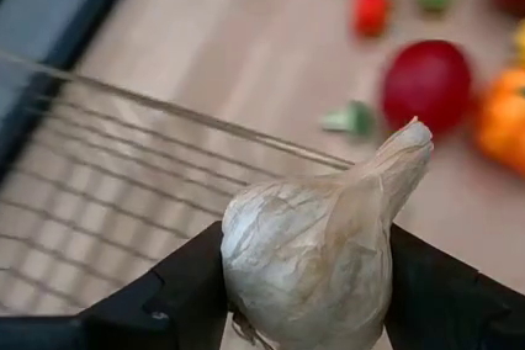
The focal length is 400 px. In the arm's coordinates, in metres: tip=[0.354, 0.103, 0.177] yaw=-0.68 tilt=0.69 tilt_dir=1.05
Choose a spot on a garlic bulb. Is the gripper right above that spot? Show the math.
Garlic bulb: at (318, 250)
Going straight down, the gripper lands at: (306, 238)
Offset right in the image ~ 0.003 m
Offset up in the image ~ -0.007 m
Image right, in the arm's axes = (cos(yaw), sin(yaw)) = (cos(-0.68), sin(-0.68)) = (0.778, -0.629)
Image up, in the arm's axes = (-sin(yaw), cos(yaw)) = (0.629, 0.778)
Move = offset right * image right + offset up * image up = 0.003 * (0.778, -0.629) + (-0.007) * (0.629, 0.778) = (-0.002, -0.007) m
New position = tip + move = (0.354, 0.103) + (-0.002, -0.007) = (0.352, 0.096) m
Distance to move = sqrt((-0.002)**2 + (-0.007)**2) = 0.007 m
Lined up (within 0.02 m)? 0.007 < 0.02, so yes
